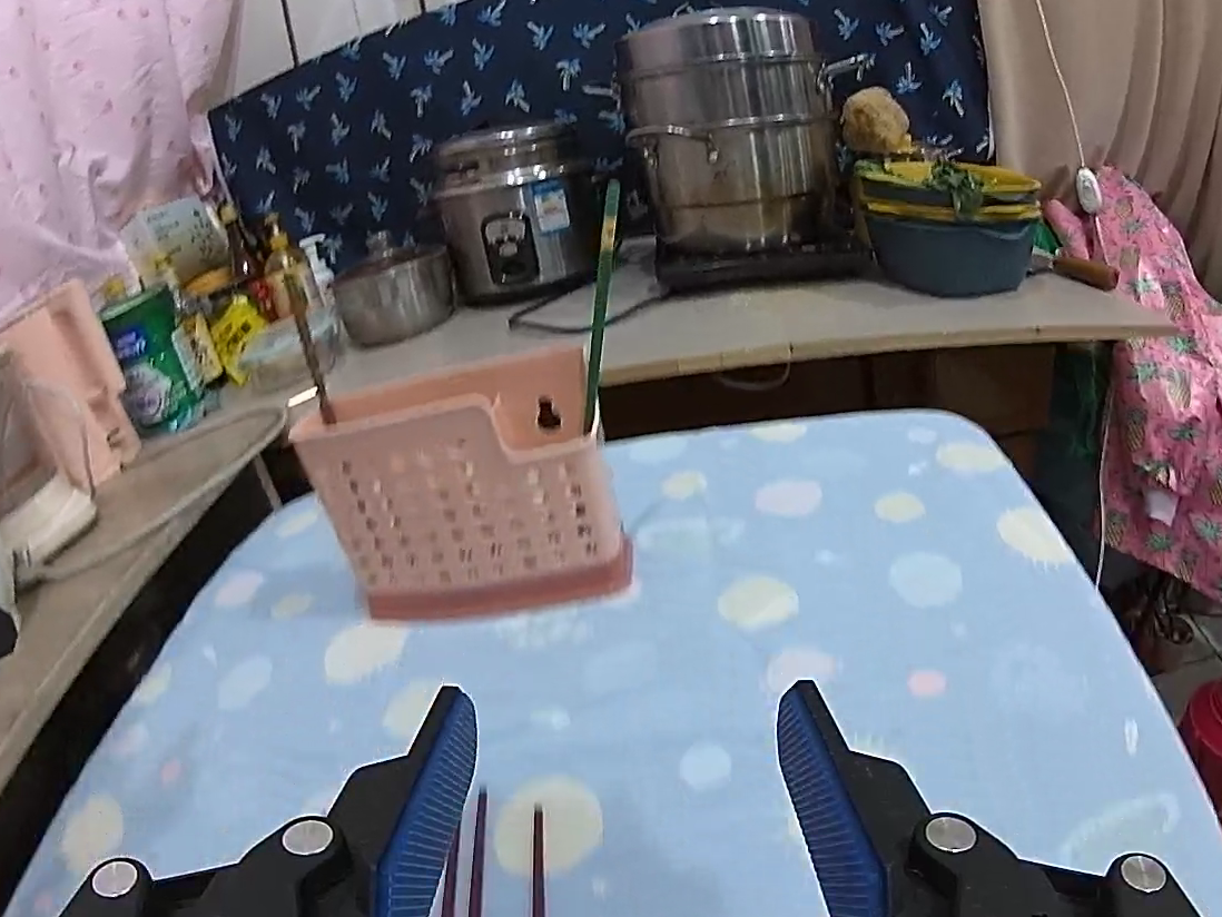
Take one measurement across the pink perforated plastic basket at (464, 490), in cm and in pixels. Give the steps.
Real size ≈ 15.6 cm
Opposite edges: (434, 375), (486, 613)
Size in pixels = sqrt((486 - 434)^2 + (613 - 375)^2) = 244 px
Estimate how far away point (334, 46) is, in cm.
101.6
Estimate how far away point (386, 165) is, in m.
1.092
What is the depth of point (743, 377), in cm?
75.5
